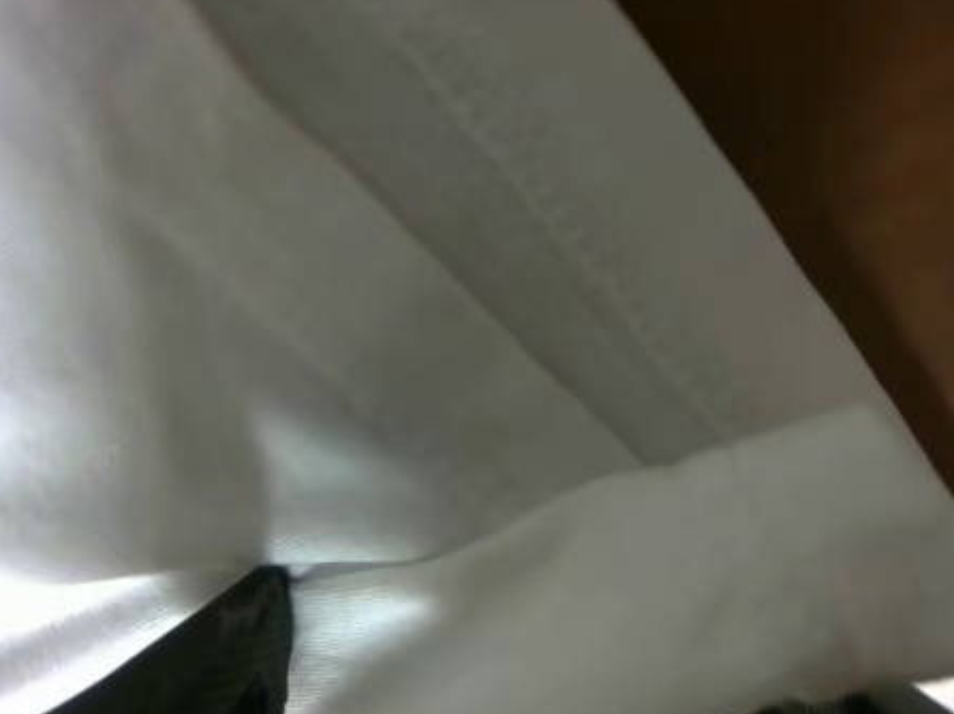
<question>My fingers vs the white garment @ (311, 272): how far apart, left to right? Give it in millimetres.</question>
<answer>19mm to the left.</answer>
